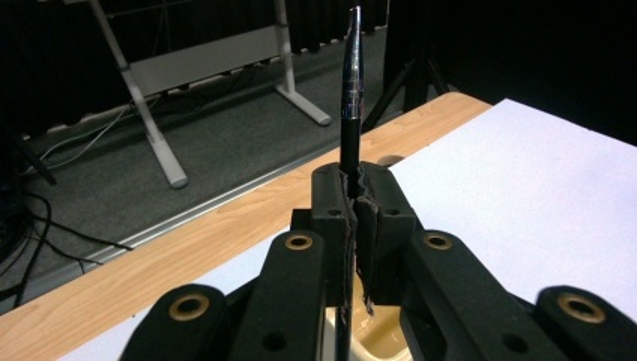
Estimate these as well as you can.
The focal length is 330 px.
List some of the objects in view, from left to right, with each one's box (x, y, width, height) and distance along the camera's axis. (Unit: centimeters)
white paper sheet: [62, 229, 225, 132], 27.5 cm
grey metal stand: [89, 0, 243, 188], 145.4 cm
black tripod: [362, 0, 87, 132], 143.0 cm
white paper sheet: [392, 101, 245, 219], 36.8 cm

